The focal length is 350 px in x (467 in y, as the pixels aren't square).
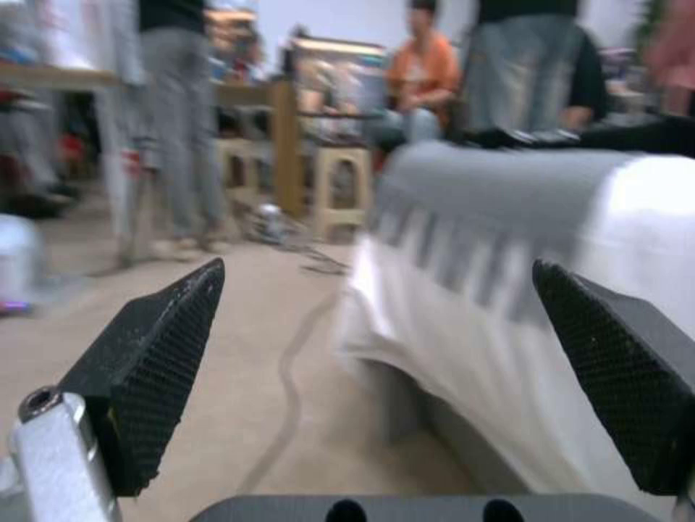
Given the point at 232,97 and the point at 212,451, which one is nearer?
the point at 212,451

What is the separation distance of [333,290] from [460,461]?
863mm

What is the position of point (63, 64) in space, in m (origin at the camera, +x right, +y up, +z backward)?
(-1.449, 0.727, -1.798)

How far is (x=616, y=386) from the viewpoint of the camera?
0.087 m

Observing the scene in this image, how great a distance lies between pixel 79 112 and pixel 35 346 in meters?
2.514

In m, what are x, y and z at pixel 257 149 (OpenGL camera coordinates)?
(-0.771, 0.669, -2.982)

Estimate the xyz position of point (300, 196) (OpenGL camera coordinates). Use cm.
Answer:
(-34.8, 31.9, -251.1)

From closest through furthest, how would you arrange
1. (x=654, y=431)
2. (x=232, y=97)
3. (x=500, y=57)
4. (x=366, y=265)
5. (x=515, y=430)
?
(x=654, y=431), (x=515, y=430), (x=366, y=265), (x=500, y=57), (x=232, y=97)

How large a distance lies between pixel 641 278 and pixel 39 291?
1821mm

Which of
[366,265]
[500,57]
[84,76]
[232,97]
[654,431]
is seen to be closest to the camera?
[654,431]

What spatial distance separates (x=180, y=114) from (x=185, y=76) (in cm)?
13.4

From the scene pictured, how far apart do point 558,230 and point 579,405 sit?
141 mm

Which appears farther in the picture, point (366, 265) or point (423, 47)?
point (423, 47)

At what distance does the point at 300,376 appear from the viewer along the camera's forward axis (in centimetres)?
105.7

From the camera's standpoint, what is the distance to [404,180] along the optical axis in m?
0.646

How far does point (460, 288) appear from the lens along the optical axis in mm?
513

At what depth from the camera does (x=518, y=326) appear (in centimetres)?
43.3

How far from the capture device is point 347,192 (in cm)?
214.9

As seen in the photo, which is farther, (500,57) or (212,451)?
(500,57)

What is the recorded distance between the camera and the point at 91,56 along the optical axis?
1871 millimetres

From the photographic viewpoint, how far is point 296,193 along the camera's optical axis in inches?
97.97

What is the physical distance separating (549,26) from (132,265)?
183.0 cm

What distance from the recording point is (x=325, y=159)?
1.990 metres
